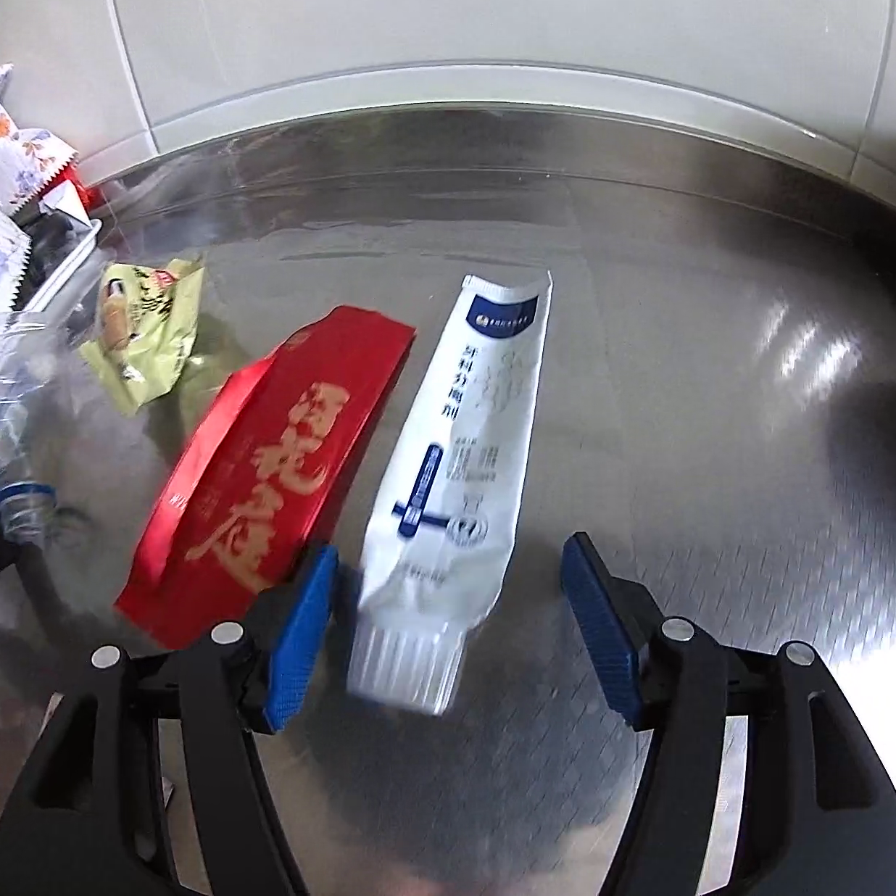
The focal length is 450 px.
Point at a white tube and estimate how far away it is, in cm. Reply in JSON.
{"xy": [456, 476], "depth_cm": 13.3}
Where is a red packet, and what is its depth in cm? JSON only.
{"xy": [271, 462], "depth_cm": 13.1}
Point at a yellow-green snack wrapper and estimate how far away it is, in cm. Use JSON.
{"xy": [140, 328], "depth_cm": 14.7}
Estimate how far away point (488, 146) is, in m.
0.26
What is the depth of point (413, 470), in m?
0.13
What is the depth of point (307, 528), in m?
0.12
